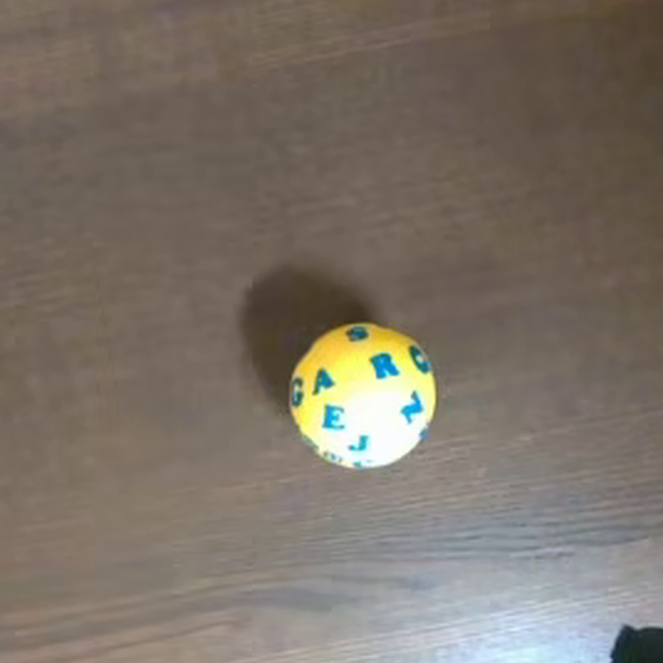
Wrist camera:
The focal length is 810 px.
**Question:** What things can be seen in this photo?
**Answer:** A ball, a wooden surface, a dark object at the corner

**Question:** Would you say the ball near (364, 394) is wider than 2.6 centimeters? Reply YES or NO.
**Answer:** YES

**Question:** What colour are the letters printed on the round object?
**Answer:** The letters are blue.

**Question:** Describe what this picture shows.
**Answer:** A yellow ball printed with blue letters sits on a brown wood-grain surface, casting a dark shadow, with part of a dark object at the bottom right corner.

